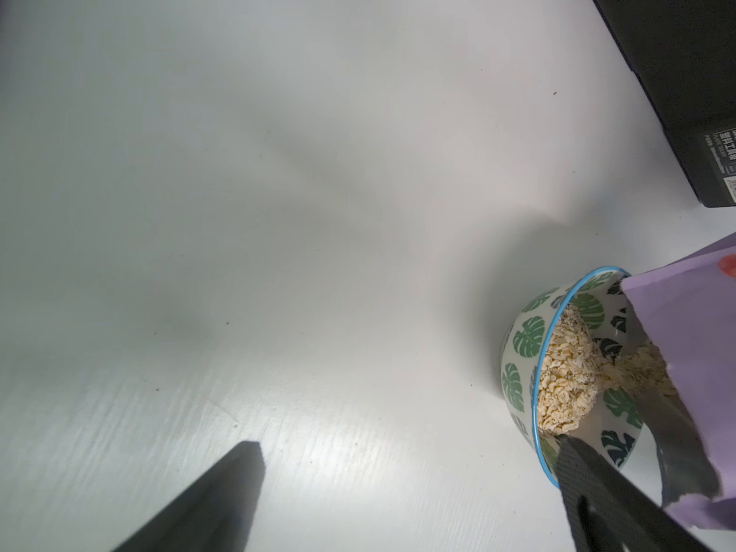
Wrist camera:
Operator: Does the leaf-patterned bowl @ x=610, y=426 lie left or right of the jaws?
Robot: right
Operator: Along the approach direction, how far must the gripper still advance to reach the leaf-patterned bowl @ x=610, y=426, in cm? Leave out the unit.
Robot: 7.9
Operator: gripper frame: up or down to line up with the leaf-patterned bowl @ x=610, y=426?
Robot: down
